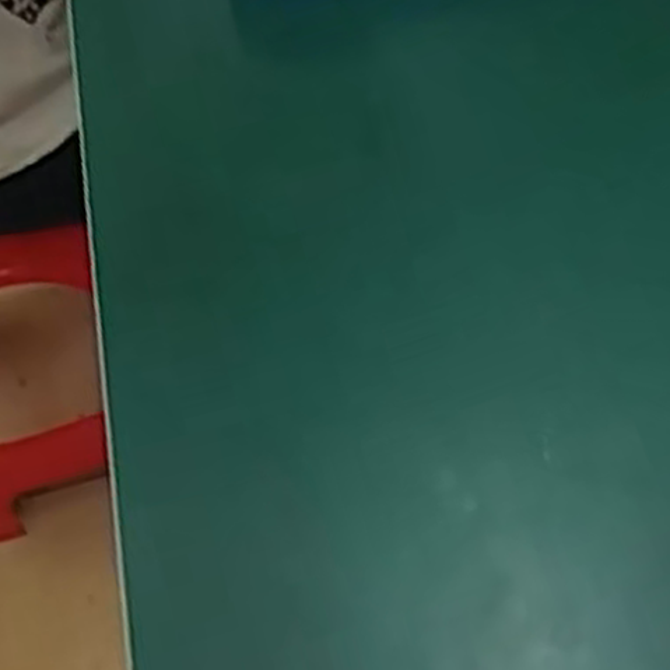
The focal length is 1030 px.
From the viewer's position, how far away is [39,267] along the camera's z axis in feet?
3.059

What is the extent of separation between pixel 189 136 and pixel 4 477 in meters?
0.741

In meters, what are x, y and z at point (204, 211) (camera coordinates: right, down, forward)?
(-0.055, -0.053, 0.450)

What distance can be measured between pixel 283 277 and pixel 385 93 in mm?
93

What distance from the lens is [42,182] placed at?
2.769 feet

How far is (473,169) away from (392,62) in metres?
0.060

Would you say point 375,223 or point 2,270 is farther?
point 2,270

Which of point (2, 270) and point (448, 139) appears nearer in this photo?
point (448, 139)

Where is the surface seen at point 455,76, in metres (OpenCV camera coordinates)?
(0.053, -0.115, 0.449)

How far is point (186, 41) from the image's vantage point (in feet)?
1.602

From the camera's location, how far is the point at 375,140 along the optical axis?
1.475 feet

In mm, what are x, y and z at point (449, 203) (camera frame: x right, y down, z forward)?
(51, -59, 451)

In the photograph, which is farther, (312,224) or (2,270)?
(2,270)

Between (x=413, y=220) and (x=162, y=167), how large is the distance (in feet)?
0.366

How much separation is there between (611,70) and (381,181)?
4.58 inches

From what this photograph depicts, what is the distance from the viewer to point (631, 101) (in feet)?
1.463

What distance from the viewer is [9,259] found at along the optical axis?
35.88 inches

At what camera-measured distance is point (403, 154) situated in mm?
450

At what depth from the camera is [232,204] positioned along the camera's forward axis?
1.476ft

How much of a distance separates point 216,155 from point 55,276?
20.56 inches

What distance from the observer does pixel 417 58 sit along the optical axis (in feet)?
1.480
